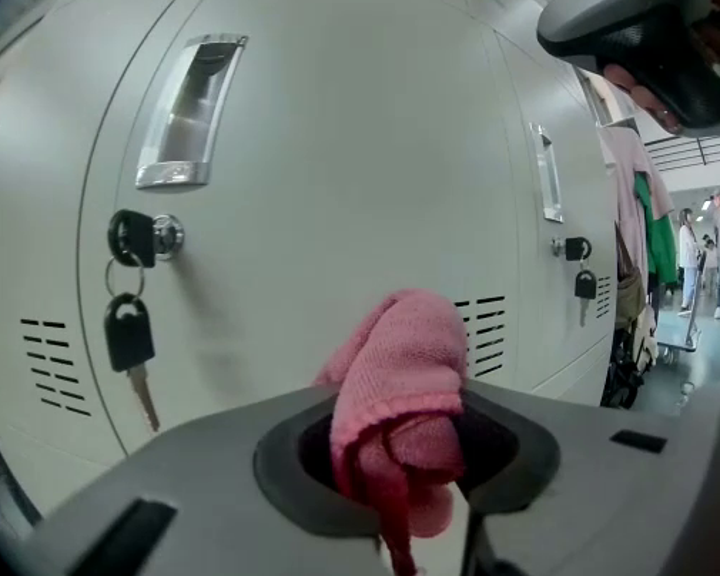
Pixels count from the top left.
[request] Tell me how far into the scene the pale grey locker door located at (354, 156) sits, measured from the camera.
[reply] It's roughly 0.103 meters from the lens.
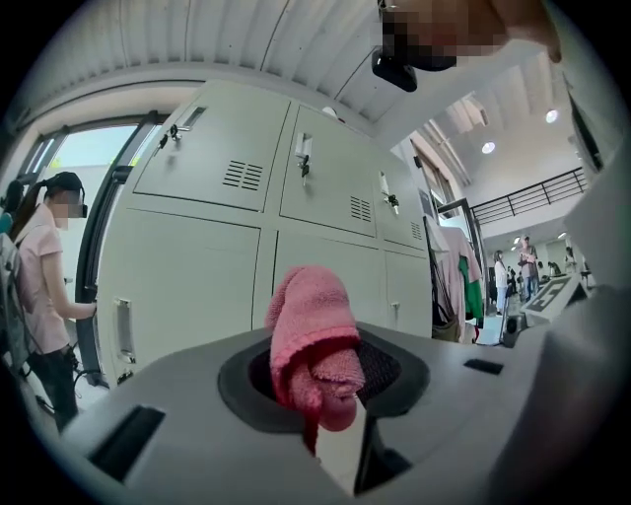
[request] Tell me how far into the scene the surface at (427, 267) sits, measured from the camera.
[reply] It's roughly 0.491 meters from the lens.
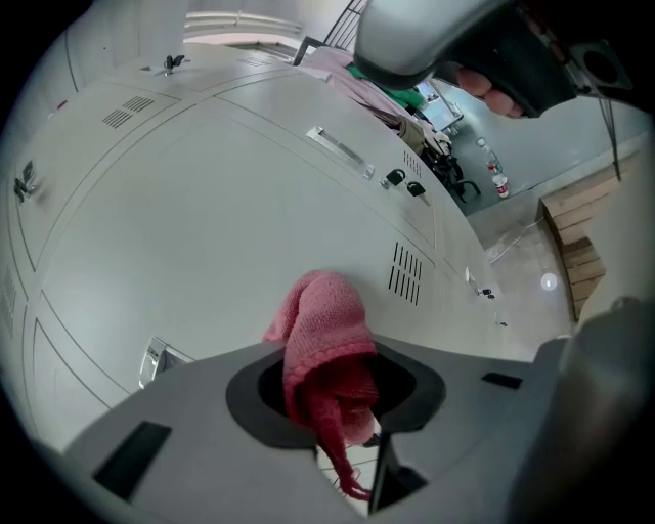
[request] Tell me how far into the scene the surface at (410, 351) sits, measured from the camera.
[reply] It's roughly 0.068 meters from the lens.
